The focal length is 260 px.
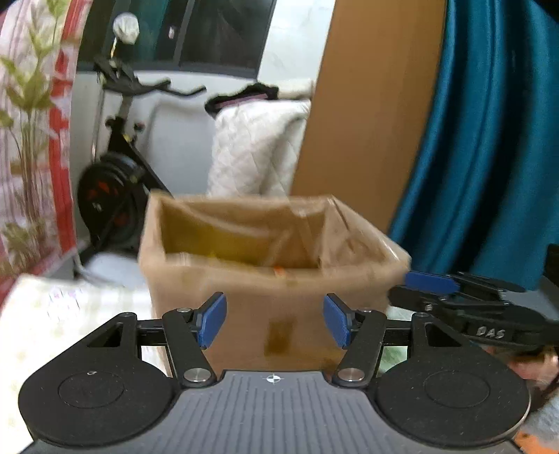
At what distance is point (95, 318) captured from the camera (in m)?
0.36

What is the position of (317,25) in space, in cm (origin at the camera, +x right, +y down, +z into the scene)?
(20.0, -101.6, 95.5)

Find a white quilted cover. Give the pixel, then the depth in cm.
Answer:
(255, 147), 76.6 cm

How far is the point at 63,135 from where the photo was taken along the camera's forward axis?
689mm

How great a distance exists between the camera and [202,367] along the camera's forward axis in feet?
0.21

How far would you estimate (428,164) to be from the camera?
59.7 centimetres

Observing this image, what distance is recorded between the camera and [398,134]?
59.7 cm

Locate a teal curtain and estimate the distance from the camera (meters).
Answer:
[489, 140], 0.440 meters

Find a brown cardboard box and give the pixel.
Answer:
[266,307]

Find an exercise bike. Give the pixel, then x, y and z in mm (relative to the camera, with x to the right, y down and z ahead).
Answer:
[115, 168], at (-730, -305, 1005)

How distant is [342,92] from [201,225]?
0.48m

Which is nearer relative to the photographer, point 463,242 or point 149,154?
point 463,242

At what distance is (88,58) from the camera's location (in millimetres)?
979

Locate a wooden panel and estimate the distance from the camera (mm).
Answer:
(370, 105), 572 mm

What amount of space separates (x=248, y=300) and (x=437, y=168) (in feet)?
2.11

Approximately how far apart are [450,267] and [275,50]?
117.1cm

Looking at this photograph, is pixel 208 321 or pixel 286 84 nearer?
pixel 208 321

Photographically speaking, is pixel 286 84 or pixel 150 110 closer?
pixel 286 84

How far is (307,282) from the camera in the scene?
22.6 centimetres

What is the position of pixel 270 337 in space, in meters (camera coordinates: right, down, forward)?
(-0.005, 0.101, 0.245)

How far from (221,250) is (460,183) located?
0.60 meters

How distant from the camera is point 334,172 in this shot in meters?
0.66
